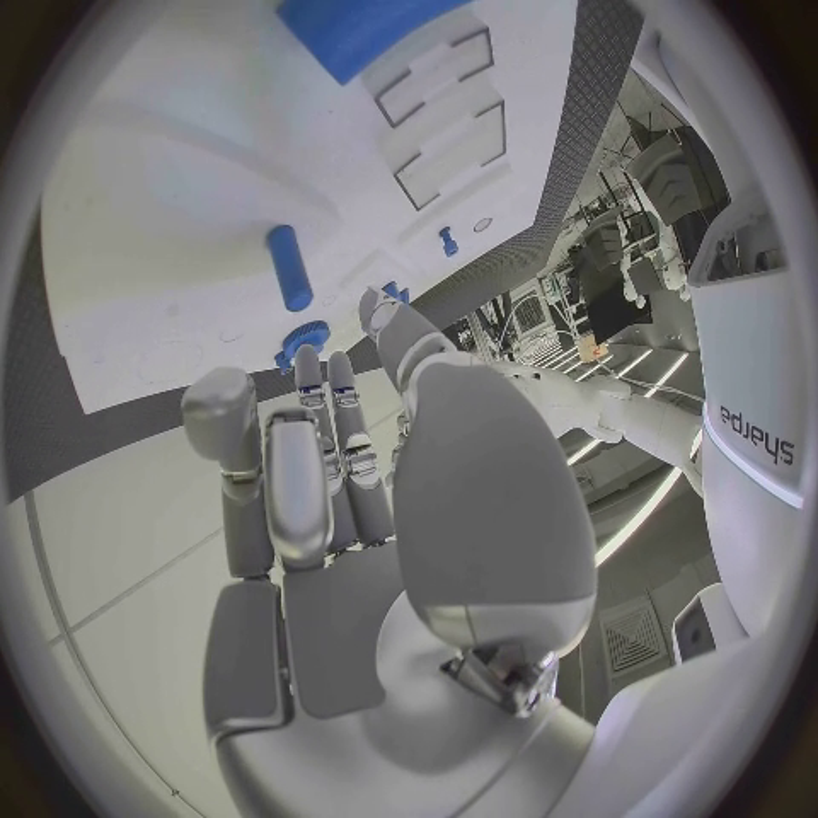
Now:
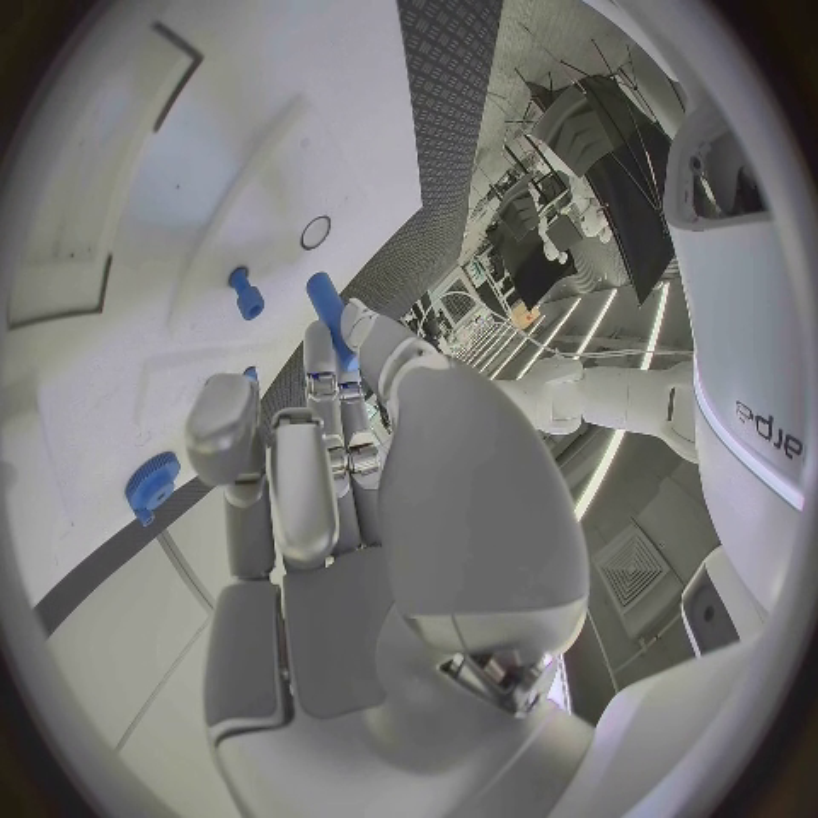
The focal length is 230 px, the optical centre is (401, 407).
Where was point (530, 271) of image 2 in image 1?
[606, 305]
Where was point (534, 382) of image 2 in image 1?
[588, 388]
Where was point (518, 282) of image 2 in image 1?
[592, 312]
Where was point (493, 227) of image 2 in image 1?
[576, 249]
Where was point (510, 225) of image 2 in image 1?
[593, 252]
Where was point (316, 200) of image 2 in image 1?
[487, 204]
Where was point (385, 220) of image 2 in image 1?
[509, 225]
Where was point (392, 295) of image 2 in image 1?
[490, 280]
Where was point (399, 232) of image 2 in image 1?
[512, 235]
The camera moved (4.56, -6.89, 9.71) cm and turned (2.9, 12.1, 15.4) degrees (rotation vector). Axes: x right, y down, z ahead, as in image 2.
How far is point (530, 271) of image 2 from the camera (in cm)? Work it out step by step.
In image 1: (606, 305)
Lens distortion: too large to triangulate
Depth ≈ 224.6 cm
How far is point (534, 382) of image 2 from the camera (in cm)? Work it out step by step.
In image 1: (588, 388)
Lens distortion: too large to triangulate
Depth ≈ 37.8 cm
